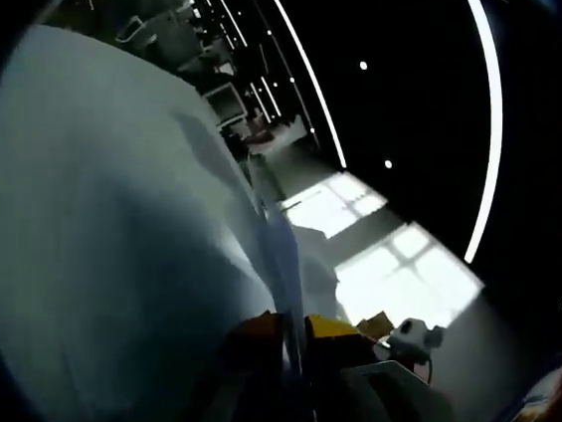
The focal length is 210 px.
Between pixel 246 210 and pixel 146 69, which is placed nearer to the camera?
pixel 146 69

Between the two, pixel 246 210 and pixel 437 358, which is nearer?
pixel 246 210

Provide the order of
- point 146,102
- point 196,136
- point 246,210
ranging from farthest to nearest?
point 246,210 → point 196,136 → point 146,102

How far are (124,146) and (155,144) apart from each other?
0.066 m

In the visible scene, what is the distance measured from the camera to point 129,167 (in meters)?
0.128

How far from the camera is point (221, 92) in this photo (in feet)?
5.964

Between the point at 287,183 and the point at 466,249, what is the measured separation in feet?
14.491

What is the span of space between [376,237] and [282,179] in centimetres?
327.5

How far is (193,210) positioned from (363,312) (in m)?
2.786

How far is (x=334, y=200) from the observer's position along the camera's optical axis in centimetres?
432.6

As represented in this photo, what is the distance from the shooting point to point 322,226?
3.866 metres

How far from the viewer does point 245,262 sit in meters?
0.315

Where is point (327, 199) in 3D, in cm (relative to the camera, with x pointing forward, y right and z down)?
(443.8, 100.4, -24.9)

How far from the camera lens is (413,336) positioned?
0.234 metres

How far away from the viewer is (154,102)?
0.749ft

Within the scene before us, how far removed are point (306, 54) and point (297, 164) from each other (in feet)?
11.262

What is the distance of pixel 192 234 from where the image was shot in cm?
19.1

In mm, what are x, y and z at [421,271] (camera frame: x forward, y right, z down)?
(2410, 1987, 845)

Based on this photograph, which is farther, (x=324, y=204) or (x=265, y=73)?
(x=324, y=204)

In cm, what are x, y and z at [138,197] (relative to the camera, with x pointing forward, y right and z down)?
(12.8, -10.5, -1.1)

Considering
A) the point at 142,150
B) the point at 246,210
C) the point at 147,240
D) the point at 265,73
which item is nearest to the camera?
the point at 147,240

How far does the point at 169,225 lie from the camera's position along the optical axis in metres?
0.157

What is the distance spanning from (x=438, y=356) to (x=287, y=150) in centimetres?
698.8
